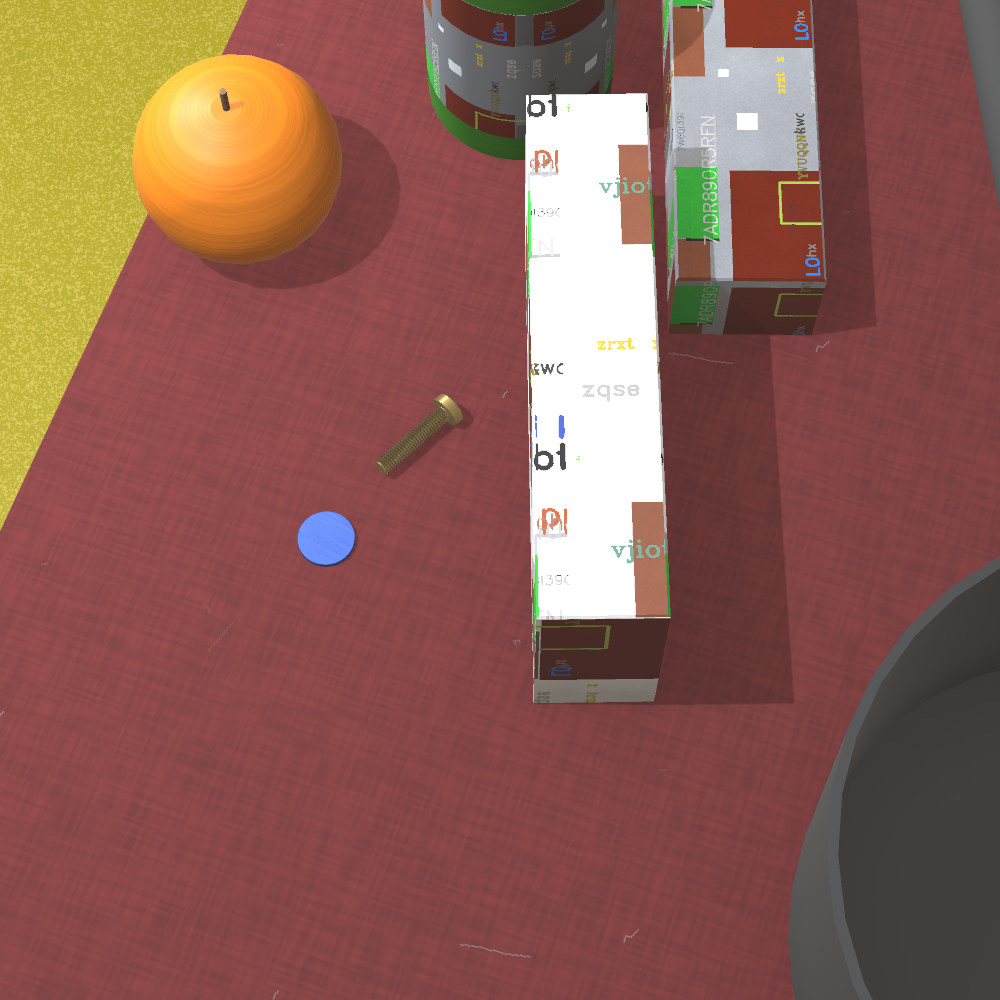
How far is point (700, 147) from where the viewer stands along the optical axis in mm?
754

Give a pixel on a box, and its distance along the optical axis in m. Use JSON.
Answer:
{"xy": [594, 402], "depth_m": 0.670}

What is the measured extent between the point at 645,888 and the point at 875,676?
0.436ft

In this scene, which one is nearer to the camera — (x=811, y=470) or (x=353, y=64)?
(x=811, y=470)

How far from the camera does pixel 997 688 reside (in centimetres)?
71.9

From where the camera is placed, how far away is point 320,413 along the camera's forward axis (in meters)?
0.762

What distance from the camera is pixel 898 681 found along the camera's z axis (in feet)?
2.133

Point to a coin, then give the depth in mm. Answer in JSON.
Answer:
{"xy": [326, 539], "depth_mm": 742}

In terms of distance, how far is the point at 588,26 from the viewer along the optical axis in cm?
73.7

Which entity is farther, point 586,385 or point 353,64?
point 353,64

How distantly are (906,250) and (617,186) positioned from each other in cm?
13.9

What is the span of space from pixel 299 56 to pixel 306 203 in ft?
0.323

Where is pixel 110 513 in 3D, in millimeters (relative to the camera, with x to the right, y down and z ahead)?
(-132, 5, 748)

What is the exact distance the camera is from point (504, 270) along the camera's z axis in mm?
783

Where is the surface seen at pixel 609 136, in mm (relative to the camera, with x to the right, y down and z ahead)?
(35, -117, 706)

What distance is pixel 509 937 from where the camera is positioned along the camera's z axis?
2.273ft

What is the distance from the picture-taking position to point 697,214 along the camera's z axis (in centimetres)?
74.4

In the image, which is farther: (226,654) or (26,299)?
(26,299)

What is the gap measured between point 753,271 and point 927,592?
0.401 ft
